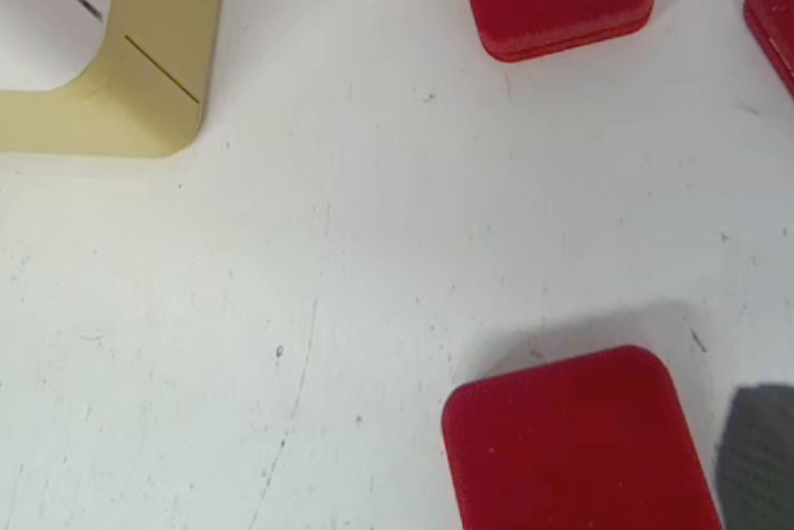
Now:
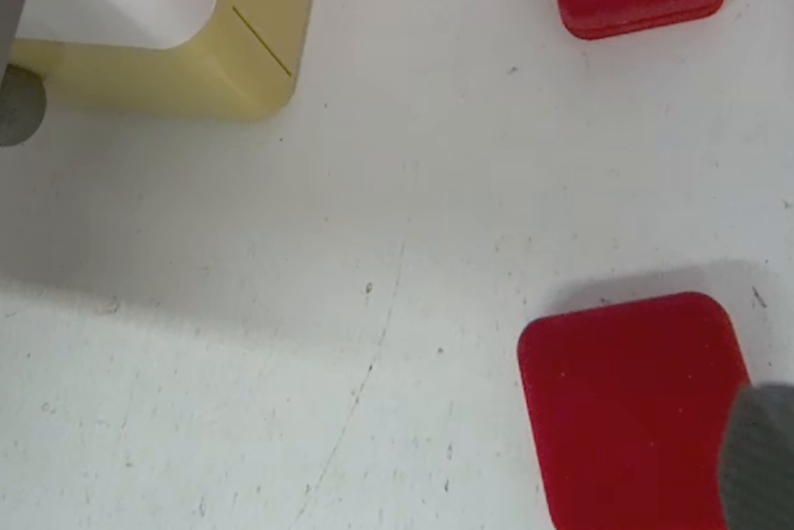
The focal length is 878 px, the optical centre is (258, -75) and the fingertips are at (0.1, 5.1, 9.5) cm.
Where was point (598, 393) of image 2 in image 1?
[531, 466]
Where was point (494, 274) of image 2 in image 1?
[416, 329]
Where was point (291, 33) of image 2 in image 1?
[197, 61]
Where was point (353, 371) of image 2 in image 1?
[264, 448]
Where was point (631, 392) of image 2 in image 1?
[565, 462]
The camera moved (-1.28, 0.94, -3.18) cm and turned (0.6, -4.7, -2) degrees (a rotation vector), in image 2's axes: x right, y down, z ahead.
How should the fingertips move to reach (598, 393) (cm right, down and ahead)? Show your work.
In image 1: (531, 466)
Lens distortion: small
With the camera's turn undone = (531, 466) rotated by (-0.6, 4.7, 2) degrees = (594, 506)
Disparity in y = 506 - 393 = 113 px
Pixels from centre = 506 - (-75) = 581 px
Depth = (focal length × move down - pixels from centre × move ahead) / disparity = (878 × 0.94 - 581 × (-3.18)) / 113 = (825.32 - (-1847.58)) / 113 = 2672.9 / 113 = 23.7 cm
Right of the camera ≈ 9.1 cm
Down from the camera ≈ 11.8 cm
Offset = (right, down, depth) - fingertips = (9.1, 11.8, 23.7) - (0.1, 5.1, 9.5) = (9.0, 6.7, 14.2) cm
Between the fingers? no
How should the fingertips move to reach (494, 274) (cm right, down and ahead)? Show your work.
In image 1: (416, 329)
Lens distortion: small
With the camera's turn undone = (416, 329) rotated by (-0.6, 4.7, 2) degrees = (478, 354)
Disparity in y = 354 - 274 = 80 px
Pixels from centre = 354 - (-75) = 429 px
Depth = (focal length × move down - pixels from centre × move ahead) / disparity = (878 × 0.94 - 429 × (-3.18)) / 80 = (825.32 - (-1364.22)) / 80 = 2189.54 / 80 = 27.4 cm
Right of the camera ≈ 7.3 cm
Down from the camera ≈ 10.2 cm
Offset = (right, down, depth) - fingertips = (7.3, 10.2, 27.4) - (0.1, 5.1, 9.5) = (7.2, 5.1, 17.9) cm
Between the fingers? no
